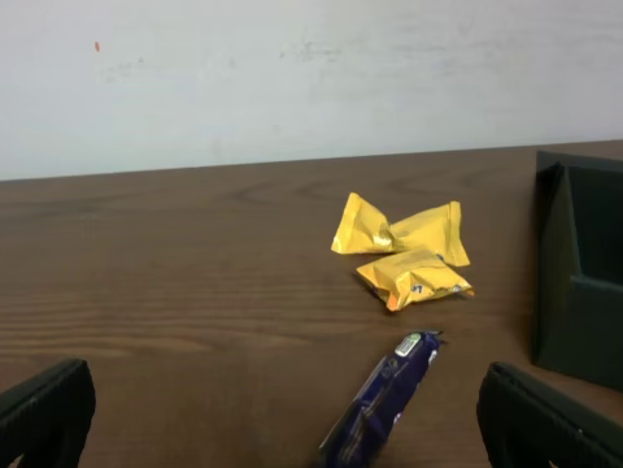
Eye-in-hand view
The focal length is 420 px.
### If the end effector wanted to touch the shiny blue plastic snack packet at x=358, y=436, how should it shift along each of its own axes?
Right 0.041 m, down 0.116 m and forward 0.078 m.

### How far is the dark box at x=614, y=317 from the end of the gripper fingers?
0.239 m.

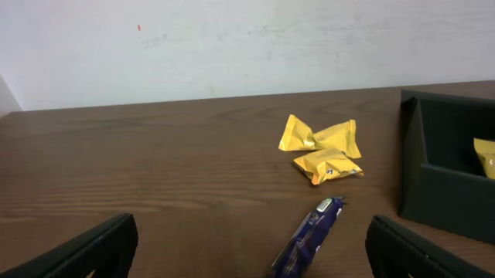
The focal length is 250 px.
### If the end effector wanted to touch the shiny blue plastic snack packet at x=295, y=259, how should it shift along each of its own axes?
Right 0.041 m, down 0.116 m and forward 0.078 m.

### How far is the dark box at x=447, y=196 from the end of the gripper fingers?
0.244 m.

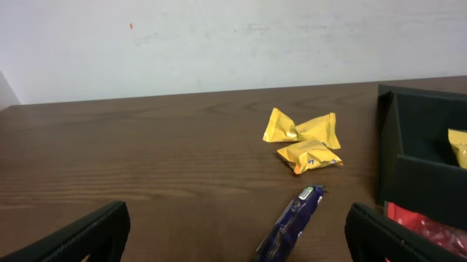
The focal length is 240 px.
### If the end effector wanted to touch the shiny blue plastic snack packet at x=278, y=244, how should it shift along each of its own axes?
Right 0.041 m, down 0.116 m and forward 0.078 m.

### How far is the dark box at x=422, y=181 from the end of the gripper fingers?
0.241 m.

